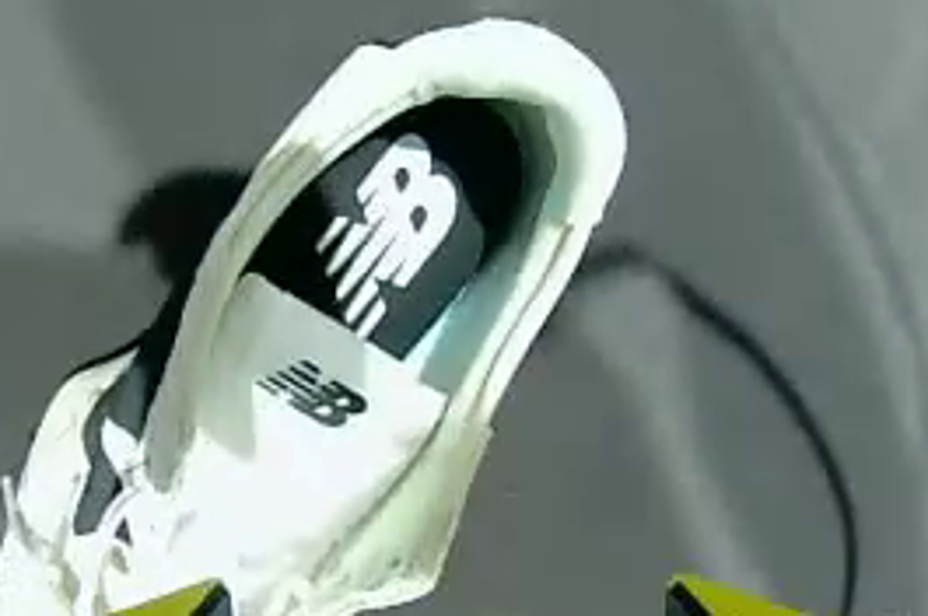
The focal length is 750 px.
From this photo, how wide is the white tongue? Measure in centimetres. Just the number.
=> 4.7
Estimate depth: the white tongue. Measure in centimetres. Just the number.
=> 17.3
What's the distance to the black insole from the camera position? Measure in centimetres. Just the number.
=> 21.6
